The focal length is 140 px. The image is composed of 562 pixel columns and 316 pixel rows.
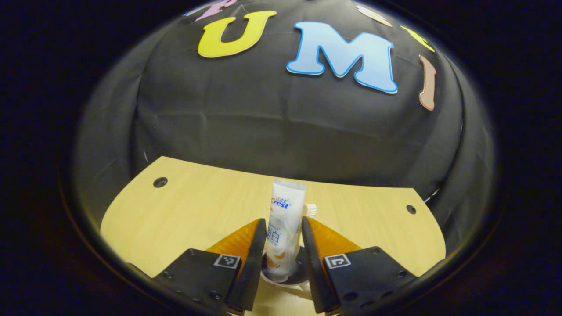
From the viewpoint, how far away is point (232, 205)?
32.0 cm

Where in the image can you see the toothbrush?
(311, 209)

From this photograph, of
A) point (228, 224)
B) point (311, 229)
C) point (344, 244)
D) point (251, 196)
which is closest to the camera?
point (344, 244)

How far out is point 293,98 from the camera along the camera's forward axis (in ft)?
1.309

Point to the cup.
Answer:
(292, 279)

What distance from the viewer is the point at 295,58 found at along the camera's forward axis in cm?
33.6

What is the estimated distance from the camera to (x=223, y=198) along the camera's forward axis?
13.30 inches

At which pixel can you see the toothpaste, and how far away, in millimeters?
(283, 228), 112 millimeters

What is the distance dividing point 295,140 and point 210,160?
13.93 inches

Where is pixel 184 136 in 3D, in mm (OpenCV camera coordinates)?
(-419, -118, 495)

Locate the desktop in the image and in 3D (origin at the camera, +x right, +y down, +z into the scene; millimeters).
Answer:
[175,210], at (-265, 143, 259)

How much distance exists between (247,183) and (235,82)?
385 mm

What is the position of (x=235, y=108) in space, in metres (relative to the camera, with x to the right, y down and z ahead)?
(-0.157, -0.202, 0.431)

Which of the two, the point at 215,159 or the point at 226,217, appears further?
the point at 215,159

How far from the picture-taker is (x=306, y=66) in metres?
0.346

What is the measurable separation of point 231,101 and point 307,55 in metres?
0.314

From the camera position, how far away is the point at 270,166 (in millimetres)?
512

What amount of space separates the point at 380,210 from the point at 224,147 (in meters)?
0.602

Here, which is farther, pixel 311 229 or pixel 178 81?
pixel 178 81

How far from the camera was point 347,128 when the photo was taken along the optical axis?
41.6 cm

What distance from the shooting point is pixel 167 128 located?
48.8cm
